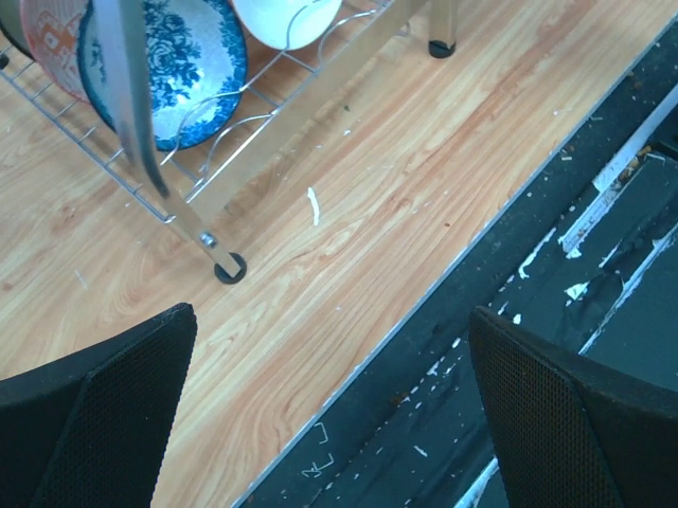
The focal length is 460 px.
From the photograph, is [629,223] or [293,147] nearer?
[629,223]

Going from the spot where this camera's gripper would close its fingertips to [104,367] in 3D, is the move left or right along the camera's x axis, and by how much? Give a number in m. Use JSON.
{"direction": "left", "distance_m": 0.044}

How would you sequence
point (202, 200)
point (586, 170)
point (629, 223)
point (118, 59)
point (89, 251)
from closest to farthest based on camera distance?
point (118, 59), point (202, 200), point (629, 223), point (586, 170), point (89, 251)

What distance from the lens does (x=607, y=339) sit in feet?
0.934

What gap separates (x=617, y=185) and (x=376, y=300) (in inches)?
7.52

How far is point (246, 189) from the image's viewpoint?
0.370 meters

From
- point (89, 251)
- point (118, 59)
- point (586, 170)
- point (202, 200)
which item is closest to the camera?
point (118, 59)

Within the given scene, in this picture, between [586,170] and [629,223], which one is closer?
[629,223]

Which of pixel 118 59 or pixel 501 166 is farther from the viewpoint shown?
pixel 501 166

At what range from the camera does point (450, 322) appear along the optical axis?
0.308m

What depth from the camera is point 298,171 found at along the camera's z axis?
370 mm

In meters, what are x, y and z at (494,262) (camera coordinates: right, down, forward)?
(0.108, 0.006, 0.320)

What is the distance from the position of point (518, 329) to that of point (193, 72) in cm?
32.9

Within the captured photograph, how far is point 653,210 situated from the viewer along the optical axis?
317 millimetres

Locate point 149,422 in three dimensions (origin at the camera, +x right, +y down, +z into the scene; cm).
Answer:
(-4.8, 4.3, 11.4)

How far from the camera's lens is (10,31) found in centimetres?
34.5

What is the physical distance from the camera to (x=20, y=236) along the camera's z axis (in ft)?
1.259

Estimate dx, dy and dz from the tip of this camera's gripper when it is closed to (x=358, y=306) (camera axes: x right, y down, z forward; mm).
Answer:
(17, 16, 170)

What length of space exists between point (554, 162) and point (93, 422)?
0.346 metres

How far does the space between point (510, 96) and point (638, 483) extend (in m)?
0.356

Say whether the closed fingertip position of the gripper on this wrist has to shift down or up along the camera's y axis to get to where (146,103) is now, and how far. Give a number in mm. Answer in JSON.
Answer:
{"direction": "up", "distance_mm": 85}

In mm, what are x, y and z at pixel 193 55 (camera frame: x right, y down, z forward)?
(-113, -154, 352)

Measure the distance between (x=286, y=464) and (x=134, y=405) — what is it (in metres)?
0.205

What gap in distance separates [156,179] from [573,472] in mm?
207

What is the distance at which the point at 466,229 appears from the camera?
1.083 ft

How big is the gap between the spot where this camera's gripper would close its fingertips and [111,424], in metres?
0.072

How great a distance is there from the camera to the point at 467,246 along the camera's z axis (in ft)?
1.068
